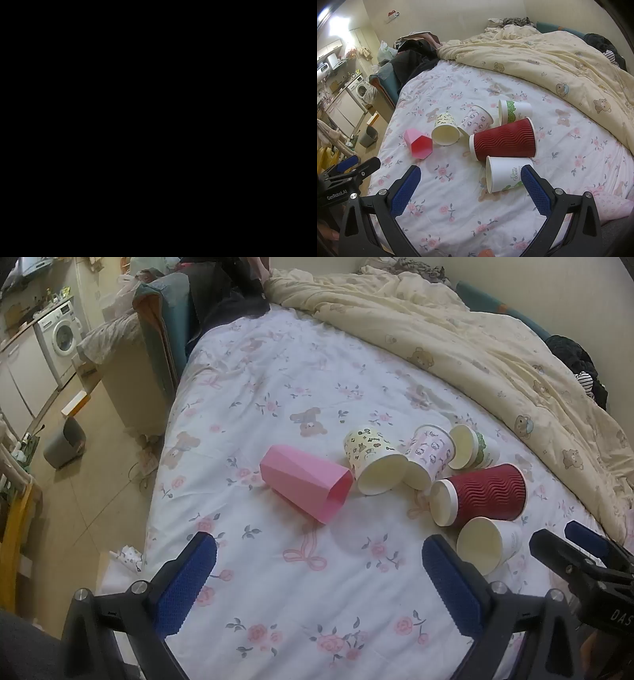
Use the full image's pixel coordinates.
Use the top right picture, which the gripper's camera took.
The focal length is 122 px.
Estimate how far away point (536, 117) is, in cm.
30.1
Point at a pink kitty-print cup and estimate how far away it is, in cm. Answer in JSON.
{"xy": [476, 119], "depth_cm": 28.4}
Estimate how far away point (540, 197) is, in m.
0.069
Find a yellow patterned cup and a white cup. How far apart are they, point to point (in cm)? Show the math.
Yellow patterned cup: pixel (444, 128), depth ≈ 28.8 cm
White cup: pixel (507, 174), depth ≈ 18.3 cm
Gap in the image plane ≈ 14.2 cm
Depth gap = 28.8 - 18.3 = 10.5 cm
Straight-line distance = √(gap in the image plane² + depth gap²) = √(14.2² + 10.5²) = 17.7 cm
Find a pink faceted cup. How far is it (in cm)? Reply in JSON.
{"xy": [419, 143], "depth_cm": 28.3}
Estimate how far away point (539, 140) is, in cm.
26.1
